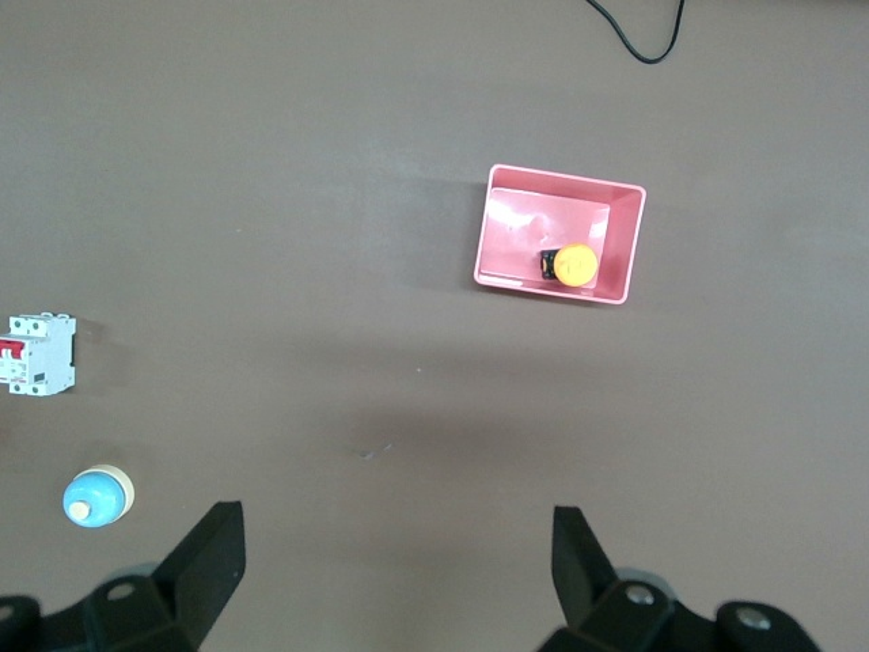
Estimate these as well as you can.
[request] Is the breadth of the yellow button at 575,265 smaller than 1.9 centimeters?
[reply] No
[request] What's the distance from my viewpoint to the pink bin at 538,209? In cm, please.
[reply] It's roughly 54.3 centimeters from the lens.
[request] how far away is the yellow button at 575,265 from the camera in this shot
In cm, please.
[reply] It's roughly 47.1 centimeters from the lens.
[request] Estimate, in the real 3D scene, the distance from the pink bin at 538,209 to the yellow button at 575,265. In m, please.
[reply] It comes to 0.100 meters.
